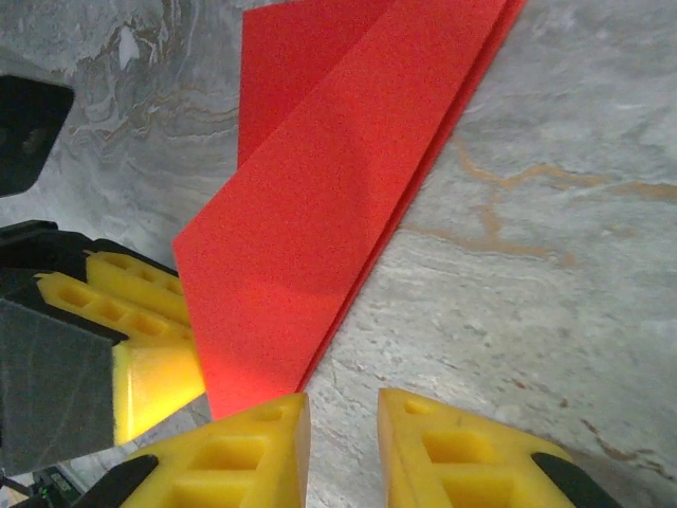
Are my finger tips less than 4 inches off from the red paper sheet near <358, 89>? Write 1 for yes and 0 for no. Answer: 1
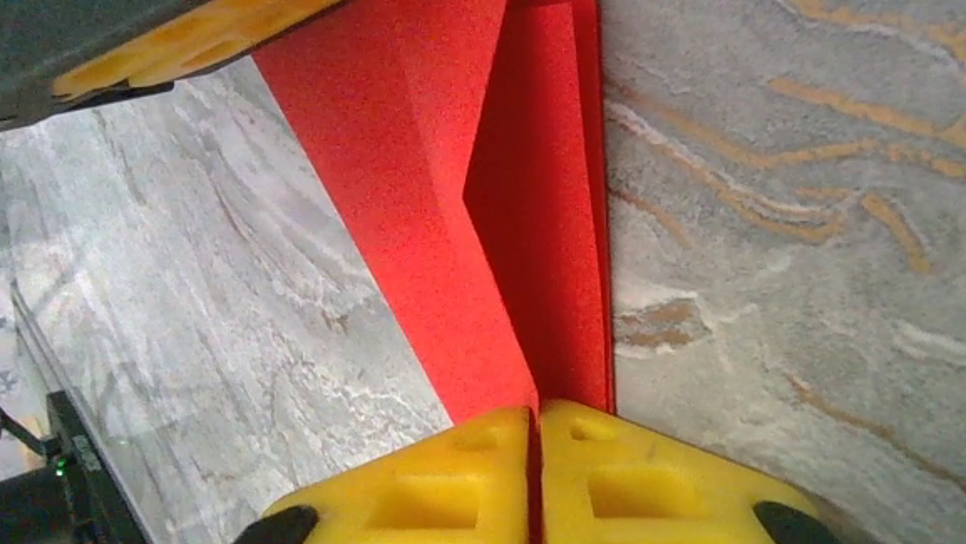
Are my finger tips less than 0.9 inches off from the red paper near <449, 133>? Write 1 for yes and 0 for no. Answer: 0
